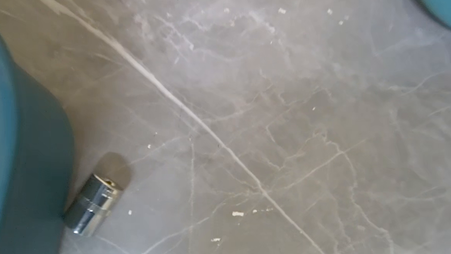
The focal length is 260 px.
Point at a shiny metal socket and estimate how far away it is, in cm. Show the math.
Position in the image: (99, 193)
Opposite edges: (76, 196), (107, 215)
Apparent size = sqrt((107 - 76)^2 + (215 - 196)^2) = 36 px
Real size ≈ 1.7 cm
Distance from the camera = focal length * real size / apparent size = 260 * 1.7 / 36 = 12.3 cm
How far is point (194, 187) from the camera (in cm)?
14.3
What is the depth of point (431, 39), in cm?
15.9
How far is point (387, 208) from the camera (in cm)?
14.6
